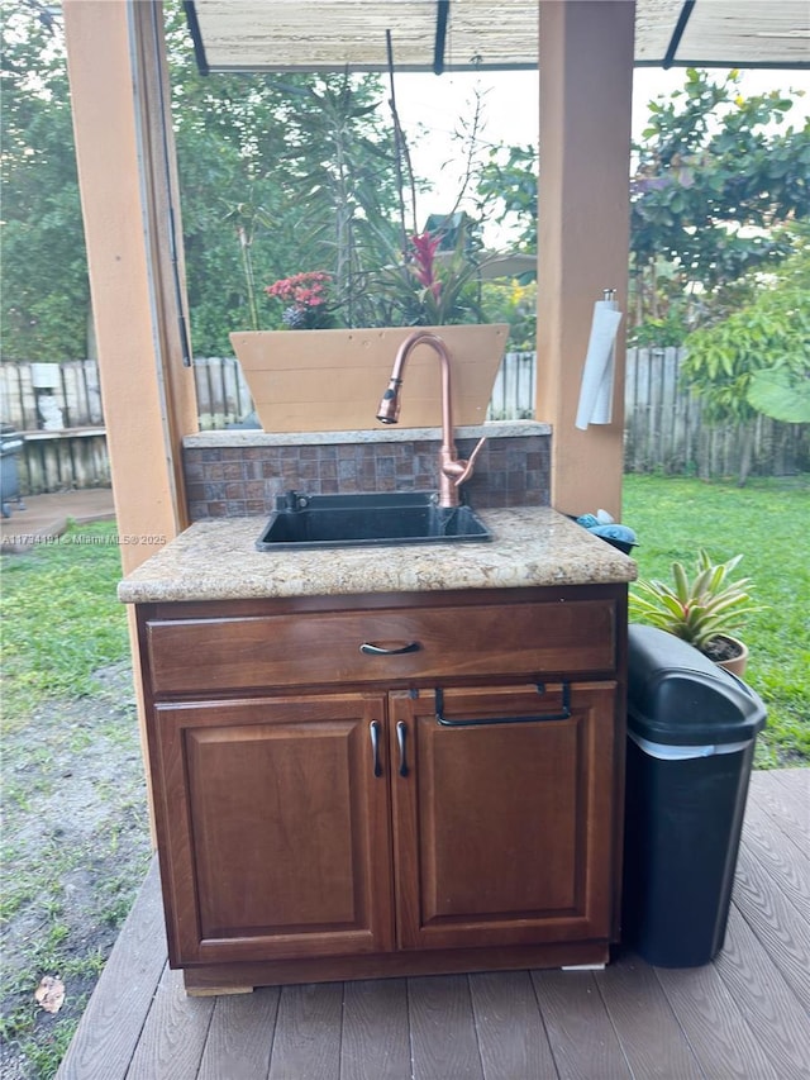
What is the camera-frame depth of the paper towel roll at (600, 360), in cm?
169.0
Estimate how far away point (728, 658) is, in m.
1.916
